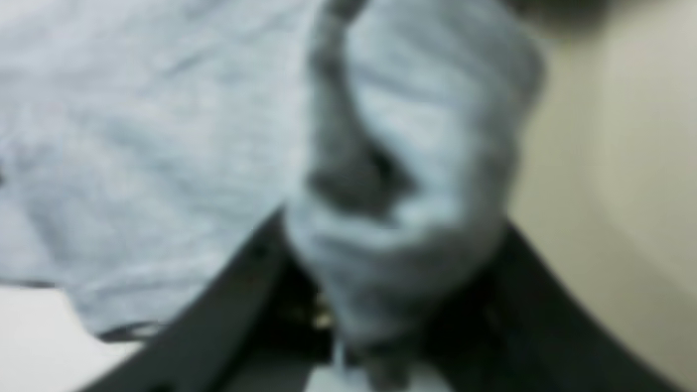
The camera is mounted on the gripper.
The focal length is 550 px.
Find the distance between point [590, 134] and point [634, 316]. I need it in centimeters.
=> 5.2 centimeters
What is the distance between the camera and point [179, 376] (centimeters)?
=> 6.2 centimeters
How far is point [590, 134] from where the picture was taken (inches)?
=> 5.9 inches
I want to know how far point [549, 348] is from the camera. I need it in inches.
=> 2.5 inches
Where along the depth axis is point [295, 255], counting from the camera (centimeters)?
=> 8.8 centimeters
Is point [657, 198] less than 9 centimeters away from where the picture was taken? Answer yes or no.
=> no
